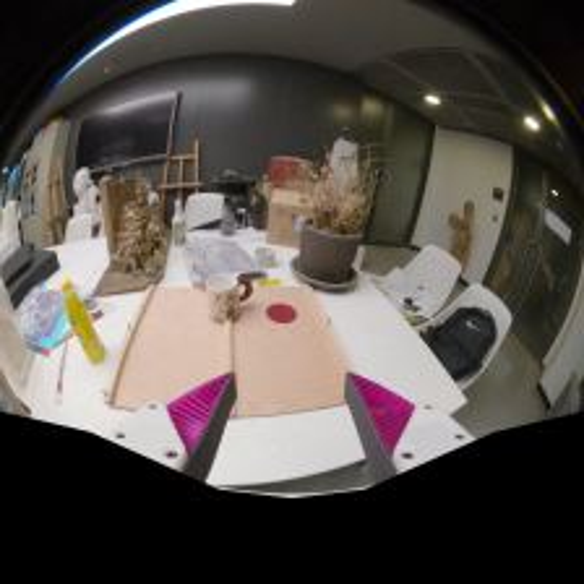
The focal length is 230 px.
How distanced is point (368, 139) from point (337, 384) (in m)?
3.43

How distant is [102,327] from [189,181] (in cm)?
233.4

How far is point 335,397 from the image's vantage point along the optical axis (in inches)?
17.67

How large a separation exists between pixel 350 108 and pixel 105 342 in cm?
329.5

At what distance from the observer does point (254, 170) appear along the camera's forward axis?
7.850 feet

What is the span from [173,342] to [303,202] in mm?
826

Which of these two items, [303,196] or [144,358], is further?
[303,196]

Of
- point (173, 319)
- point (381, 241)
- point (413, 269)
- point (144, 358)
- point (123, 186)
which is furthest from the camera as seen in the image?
point (381, 241)

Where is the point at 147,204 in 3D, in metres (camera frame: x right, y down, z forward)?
(-0.642, -0.383, 0.803)

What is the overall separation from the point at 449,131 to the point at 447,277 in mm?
3449

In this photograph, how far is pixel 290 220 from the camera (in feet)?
3.46

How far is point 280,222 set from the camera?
1.07m

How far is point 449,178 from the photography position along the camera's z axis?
284.2 centimetres

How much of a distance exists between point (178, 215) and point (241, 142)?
184.0 centimetres

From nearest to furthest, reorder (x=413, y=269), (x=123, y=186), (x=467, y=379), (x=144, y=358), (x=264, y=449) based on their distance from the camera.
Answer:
1. (x=264, y=449)
2. (x=144, y=358)
3. (x=123, y=186)
4. (x=467, y=379)
5. (x=413, y=269)

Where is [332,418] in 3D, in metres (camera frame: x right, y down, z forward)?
(0.081, 0.259, 0.408)

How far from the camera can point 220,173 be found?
2295 millimetres

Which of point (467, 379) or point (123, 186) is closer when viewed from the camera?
point (123, 186)

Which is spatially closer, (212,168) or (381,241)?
(212,168)

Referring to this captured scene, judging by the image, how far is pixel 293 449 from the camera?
0.34 m

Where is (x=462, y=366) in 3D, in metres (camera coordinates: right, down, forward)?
(0.786, 0.346, 0.784)

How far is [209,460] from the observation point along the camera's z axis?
0.08 metres

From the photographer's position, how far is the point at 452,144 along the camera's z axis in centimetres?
250.8
